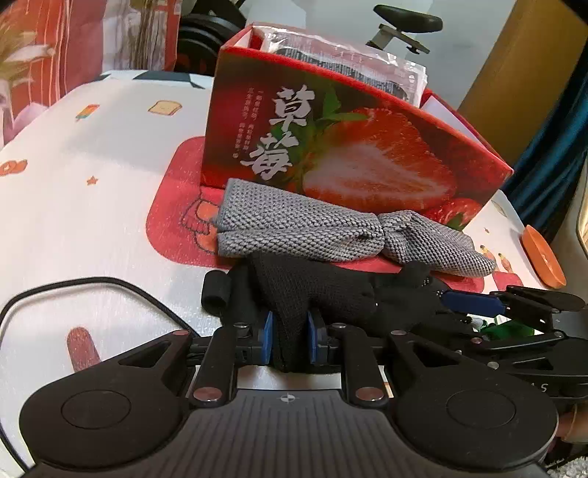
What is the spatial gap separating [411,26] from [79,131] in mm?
960

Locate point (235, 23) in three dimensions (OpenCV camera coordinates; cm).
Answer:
(-17.6, -73.7, 67.1)

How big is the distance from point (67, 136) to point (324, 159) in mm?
301

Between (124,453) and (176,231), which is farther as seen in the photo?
(176,231)

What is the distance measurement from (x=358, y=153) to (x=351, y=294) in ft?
0.40

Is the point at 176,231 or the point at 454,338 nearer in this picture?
the point at 454,338

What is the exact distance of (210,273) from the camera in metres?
0.18

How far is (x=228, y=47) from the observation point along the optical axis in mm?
148

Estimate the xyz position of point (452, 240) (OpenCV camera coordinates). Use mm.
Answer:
(176, -8, 259)

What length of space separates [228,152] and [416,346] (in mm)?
198

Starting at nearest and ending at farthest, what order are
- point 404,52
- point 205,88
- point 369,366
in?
point 369,366 → point 205,88 → point 404,52

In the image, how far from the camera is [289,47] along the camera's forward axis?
29.1 centimetres

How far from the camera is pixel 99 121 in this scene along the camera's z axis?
262 mm

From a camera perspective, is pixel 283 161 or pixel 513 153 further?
pixel 513 153

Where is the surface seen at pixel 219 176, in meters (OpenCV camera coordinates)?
(-0.061, -0.063, 0.235)

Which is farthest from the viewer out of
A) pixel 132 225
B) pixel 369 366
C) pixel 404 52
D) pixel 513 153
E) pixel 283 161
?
pixel 404 52

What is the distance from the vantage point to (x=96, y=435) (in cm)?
3.7

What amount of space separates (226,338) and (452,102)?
0.96 metres

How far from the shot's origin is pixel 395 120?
0.19 meters

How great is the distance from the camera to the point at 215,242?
209mm

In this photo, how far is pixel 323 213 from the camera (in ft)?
0.71

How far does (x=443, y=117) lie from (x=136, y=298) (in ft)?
1.44

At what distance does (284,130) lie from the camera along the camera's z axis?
0.20 meters
